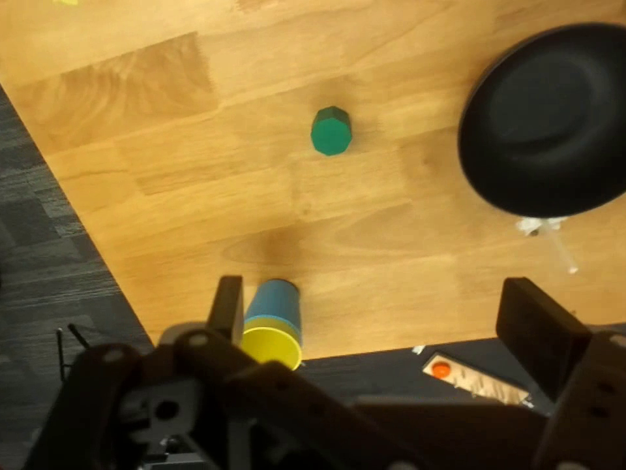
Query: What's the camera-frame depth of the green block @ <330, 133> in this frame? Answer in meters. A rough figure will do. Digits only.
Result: 0.46
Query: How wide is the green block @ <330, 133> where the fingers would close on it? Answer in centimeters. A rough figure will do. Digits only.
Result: 4
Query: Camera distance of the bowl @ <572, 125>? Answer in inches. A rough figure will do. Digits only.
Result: 18
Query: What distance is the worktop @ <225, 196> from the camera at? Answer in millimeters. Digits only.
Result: 563
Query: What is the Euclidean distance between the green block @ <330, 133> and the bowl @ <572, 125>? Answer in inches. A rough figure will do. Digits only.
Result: 9
